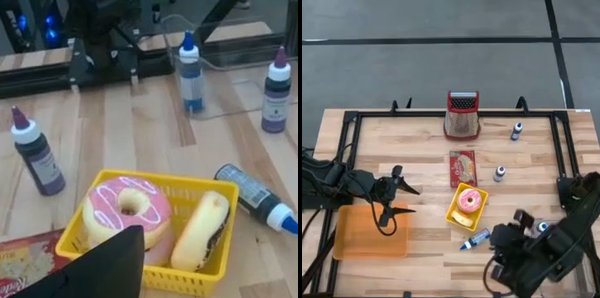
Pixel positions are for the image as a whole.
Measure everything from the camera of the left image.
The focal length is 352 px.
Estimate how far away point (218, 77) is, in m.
0.535
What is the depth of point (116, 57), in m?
0.642
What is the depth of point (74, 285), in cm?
6.6
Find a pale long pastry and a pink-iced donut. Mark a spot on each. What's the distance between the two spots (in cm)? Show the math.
Pale long pastry: at (203, 231), depth ≈ 29.8 cm
Pink-iced donut: at (128, 214), depth ≈ 34.6 cm
Gap across the image ≈ 7.3 cm
Depth gap = 34.6 - 29.8 = 4.8 cm
Total distance = √(gap across the image² + depth gap²) = √(7.3² + 4.8²) = 8.7 cm
